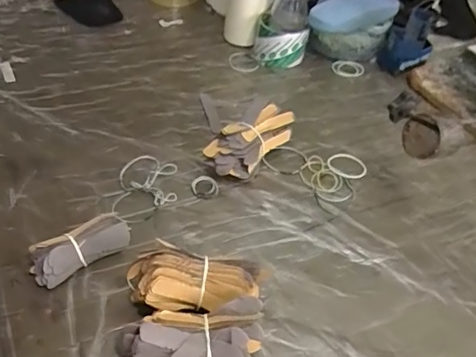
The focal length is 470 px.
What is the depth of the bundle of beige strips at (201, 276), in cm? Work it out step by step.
Opposite edges: (129, 267), (259, 296)
True size ≈ 12.4 cm
Apparent size = √((259 − 129)² + (296 − 267)²) = 133 px
Depth = focal length × true size / apparent size = 470 × 12.4 / 133 = 43.8 cm
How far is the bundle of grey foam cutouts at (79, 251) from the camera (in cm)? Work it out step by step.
Opposite edges: (30, 273), (128, 225)
True size ≈ 11.1 cm
Apparent size = √((128 − 30)² + (273 − 225)²) = 109 px
Depth = focal length × true size / apparent size = 470 × 11.1 / 109 = 47.9 cm
